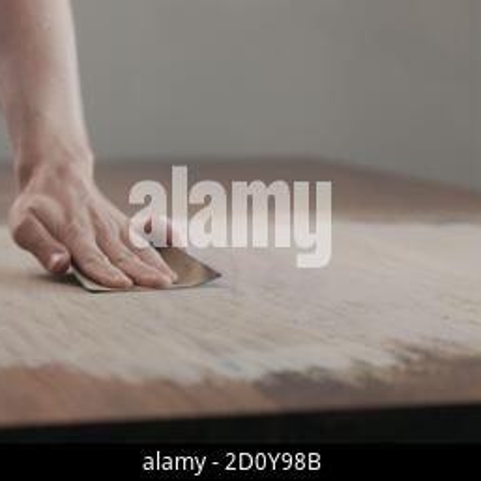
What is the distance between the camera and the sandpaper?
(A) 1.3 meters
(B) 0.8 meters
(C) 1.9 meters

(C)

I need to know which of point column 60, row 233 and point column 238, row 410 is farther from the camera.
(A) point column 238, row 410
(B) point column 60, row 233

(B)

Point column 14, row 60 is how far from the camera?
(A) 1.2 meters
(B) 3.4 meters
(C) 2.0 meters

(C)

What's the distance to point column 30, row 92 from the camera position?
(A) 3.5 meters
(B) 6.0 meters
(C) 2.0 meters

(C)

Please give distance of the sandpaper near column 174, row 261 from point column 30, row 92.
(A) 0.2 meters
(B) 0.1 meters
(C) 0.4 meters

(A)

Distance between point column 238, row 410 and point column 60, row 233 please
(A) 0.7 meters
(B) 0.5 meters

(B)

